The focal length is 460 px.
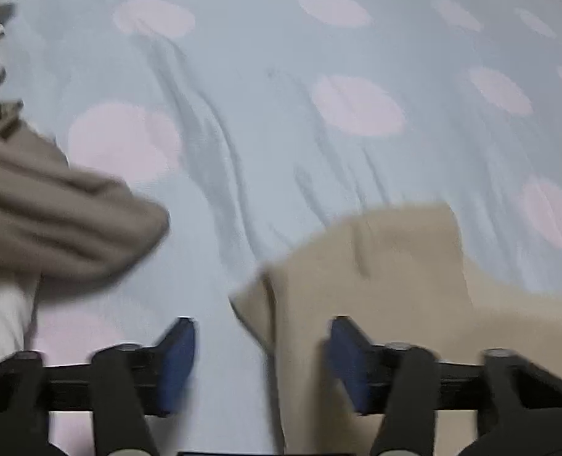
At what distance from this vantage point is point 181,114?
0.28 metres

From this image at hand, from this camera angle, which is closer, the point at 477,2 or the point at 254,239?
the point at 254,239

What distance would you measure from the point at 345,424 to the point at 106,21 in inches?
13.15

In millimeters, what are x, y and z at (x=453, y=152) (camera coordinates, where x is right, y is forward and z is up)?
(126, 317, 55)

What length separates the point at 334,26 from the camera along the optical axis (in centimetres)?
38.0

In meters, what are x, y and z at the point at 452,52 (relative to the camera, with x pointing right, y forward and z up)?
(0.169, 0.406, 0.172)

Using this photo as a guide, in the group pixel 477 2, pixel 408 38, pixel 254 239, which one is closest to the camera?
pixel 254 239

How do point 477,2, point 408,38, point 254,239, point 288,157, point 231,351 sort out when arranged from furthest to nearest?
point 477,2 > point 408,38 > point 288,157 > point 254,239 > point 231,351

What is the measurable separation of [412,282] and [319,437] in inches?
3.57

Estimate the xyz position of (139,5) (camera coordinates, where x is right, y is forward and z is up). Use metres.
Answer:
(-0.119, 0.344, 0.189)

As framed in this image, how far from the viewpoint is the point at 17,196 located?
0.15 metres

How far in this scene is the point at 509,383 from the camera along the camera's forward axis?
0.08 meters

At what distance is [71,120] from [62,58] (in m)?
0.07

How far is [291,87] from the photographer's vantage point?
0.32m

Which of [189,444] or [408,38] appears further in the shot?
[408,38]

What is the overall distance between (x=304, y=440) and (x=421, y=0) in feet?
1.57

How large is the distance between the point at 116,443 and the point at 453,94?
0.38 m

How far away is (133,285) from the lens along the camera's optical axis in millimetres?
210

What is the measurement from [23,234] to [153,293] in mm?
71

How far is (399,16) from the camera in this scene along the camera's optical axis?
1.386ft

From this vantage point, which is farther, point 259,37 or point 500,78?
point 500,78

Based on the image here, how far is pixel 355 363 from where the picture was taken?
0.363ft

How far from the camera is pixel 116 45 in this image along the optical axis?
308 millimetres
